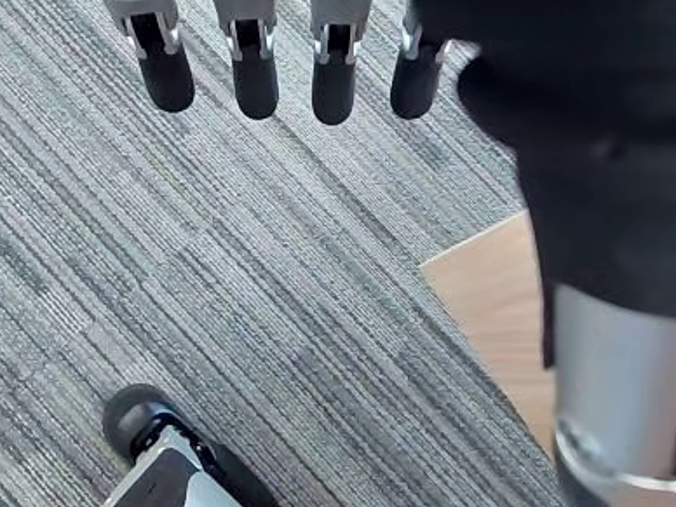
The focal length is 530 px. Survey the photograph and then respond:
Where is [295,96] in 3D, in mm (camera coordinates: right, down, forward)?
(-49, -178, 582)

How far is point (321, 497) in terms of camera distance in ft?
1.615

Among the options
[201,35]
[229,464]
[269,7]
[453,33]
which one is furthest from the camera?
[201,35]

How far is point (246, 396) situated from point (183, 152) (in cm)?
24.9

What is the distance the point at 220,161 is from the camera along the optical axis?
1.767ft

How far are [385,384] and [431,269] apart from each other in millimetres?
125

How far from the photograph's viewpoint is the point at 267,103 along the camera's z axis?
185 mm

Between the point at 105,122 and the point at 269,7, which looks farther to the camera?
the point at 105,122

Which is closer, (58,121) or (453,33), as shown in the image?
(453,33)

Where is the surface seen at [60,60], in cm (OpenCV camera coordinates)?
(-28.5, -19.8, 51.3)

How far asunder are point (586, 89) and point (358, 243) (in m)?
0.513

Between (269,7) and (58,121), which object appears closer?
(269,7)

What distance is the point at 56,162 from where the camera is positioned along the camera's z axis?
491 millimetres

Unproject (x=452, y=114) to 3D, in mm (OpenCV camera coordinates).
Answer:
(139, -171, 638)

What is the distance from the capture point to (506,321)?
44.9cm

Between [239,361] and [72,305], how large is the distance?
0.159 m

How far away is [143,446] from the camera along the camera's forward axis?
0.434 metres

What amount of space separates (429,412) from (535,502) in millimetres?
135

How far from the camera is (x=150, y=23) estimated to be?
12.7 centimetres

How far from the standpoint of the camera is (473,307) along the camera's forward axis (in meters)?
0.477

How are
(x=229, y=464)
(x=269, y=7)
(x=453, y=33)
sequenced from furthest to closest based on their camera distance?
(x=229, y=464) > (x=269, y=7) > (x=453, y=33)

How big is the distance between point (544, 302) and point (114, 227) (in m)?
0.489

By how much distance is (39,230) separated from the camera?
474 millimetres
